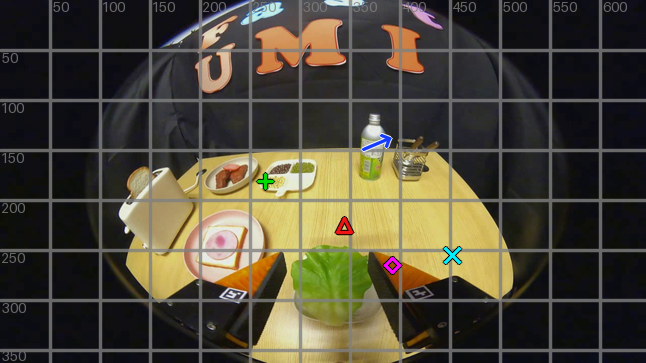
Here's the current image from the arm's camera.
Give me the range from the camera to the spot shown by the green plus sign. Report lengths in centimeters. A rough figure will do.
45

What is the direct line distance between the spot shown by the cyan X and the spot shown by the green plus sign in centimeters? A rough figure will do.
51

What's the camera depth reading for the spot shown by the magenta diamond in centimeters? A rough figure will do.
11

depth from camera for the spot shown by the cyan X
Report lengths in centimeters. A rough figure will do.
23

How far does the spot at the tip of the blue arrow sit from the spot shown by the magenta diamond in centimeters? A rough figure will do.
66

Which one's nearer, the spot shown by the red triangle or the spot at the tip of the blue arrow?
spot shown by the red triangle

